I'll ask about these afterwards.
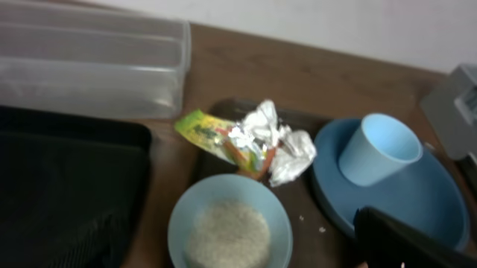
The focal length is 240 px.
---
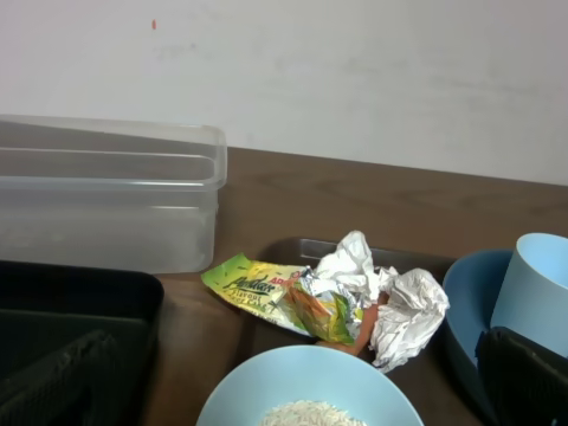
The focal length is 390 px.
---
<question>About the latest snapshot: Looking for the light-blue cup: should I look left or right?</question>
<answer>Right</answer>
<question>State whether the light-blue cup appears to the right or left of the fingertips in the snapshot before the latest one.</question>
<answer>Right</answer>
